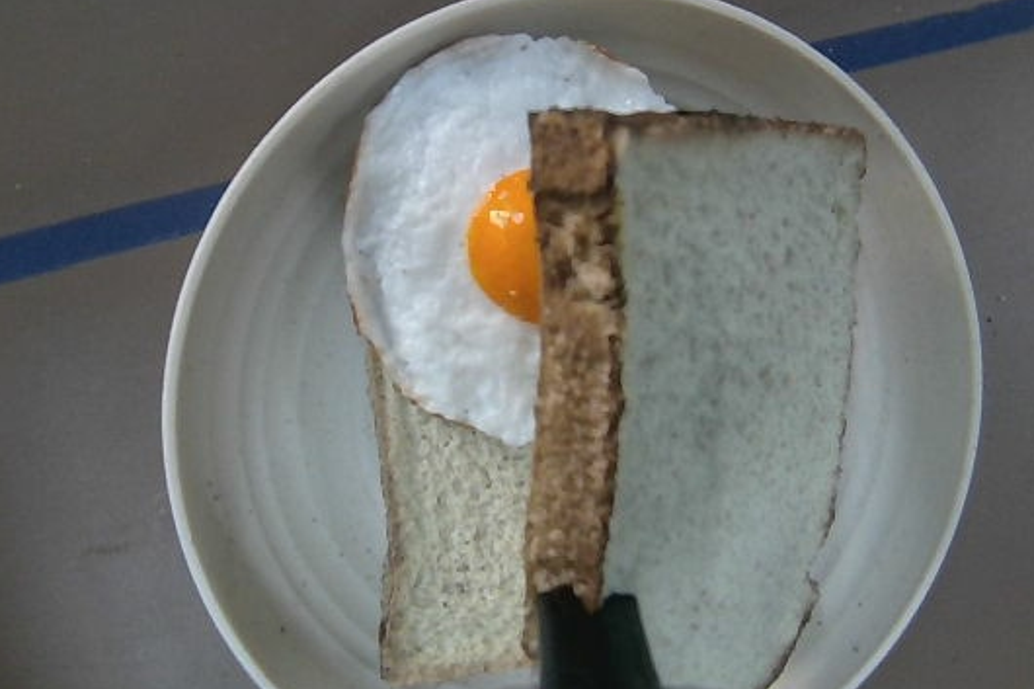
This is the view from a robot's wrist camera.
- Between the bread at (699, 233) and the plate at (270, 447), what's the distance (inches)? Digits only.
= 4.5
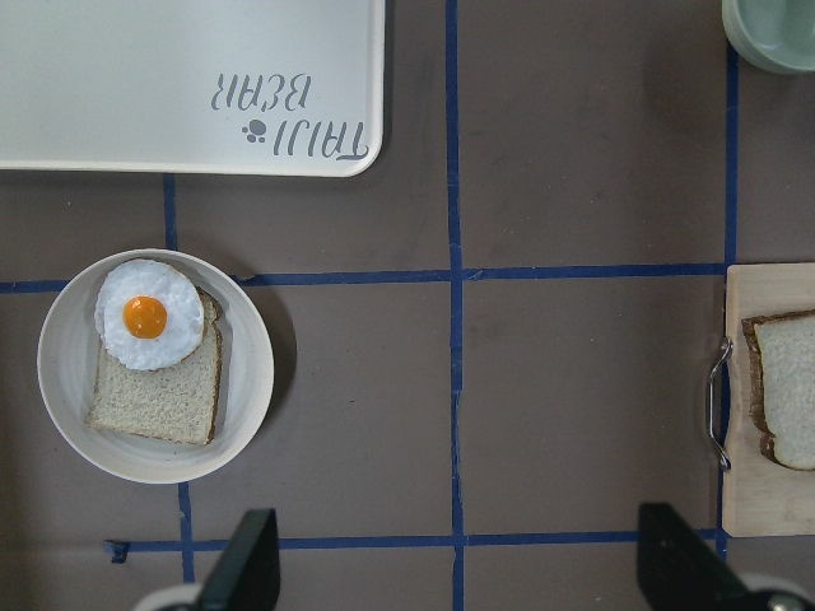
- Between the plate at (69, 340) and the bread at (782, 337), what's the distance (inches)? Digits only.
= 23.5
